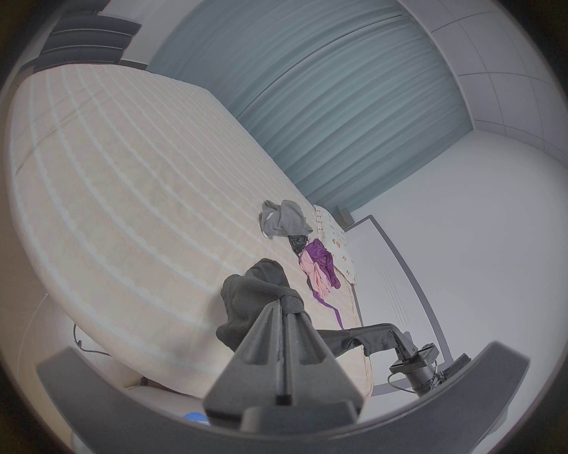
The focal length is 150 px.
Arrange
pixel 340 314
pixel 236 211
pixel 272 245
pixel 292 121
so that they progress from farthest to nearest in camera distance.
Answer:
pixel 292 121, pixel 340 314, pixel 272 245, pixel 236 211

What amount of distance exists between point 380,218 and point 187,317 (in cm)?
168.7

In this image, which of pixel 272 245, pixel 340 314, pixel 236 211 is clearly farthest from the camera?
pixel 340 314

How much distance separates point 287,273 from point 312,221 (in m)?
0.713

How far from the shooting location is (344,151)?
146.9cm

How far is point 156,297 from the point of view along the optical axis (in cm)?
19.9

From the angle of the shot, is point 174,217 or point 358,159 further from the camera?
point 358,159

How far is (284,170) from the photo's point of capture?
1663 millimetres

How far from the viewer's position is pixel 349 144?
1.420 meters

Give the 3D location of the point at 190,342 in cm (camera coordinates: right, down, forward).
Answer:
(-16.2, 20.1, 20.0)

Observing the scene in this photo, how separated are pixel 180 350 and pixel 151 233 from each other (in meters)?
0.221

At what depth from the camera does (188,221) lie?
13.12 inches

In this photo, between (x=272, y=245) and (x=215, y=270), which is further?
(x=272, y=245)

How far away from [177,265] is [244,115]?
5.482 feet

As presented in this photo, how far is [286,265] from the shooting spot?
0.576 m

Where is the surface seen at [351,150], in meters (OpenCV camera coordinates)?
(0.721, -0.820, 1.454)

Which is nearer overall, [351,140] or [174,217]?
[174,217]

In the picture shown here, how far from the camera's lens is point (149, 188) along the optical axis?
0.910 feet

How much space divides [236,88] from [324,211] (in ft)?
5.150

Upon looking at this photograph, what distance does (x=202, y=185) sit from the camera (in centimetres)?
43.0

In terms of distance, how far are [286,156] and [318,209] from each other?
677 millimetres

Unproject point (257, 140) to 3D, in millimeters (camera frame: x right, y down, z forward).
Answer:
(-276, -932, 1503)

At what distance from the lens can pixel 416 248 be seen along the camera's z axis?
3.016 ft
